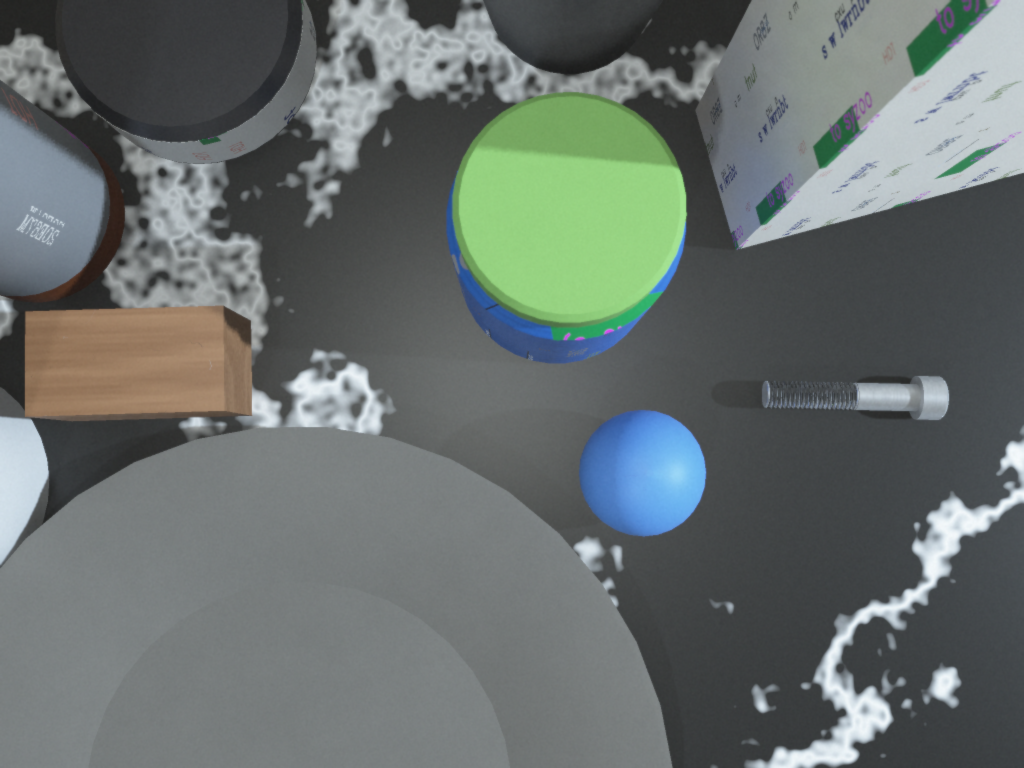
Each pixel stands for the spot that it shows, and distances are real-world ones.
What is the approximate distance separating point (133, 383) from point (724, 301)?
20.8 centimetres

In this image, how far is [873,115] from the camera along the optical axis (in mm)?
238

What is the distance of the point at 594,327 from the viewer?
305mm

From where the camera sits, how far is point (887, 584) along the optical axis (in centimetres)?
37.8

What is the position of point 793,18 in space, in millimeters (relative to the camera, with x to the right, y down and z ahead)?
(72, -94, 270)

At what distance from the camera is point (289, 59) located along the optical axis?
360 mm

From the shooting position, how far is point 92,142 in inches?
15.38

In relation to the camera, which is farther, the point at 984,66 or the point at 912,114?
the point at 912,114

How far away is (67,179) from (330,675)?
0.189 metres

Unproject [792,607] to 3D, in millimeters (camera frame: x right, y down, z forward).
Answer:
(100, 80, 377)

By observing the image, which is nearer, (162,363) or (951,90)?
(951,90)

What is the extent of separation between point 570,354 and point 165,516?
0.152 metres

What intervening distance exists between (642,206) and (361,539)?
0.158 m

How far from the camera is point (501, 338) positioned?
1.154ft

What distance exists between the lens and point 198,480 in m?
0.366

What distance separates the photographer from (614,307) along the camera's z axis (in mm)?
288

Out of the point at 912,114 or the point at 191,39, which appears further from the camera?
the point at 191,39
